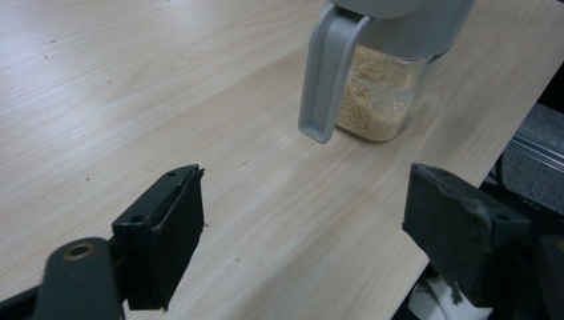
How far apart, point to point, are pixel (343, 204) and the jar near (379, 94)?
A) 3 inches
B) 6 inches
A)
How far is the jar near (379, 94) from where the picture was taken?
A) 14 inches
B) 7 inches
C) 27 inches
B)
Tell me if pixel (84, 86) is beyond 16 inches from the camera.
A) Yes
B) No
B)
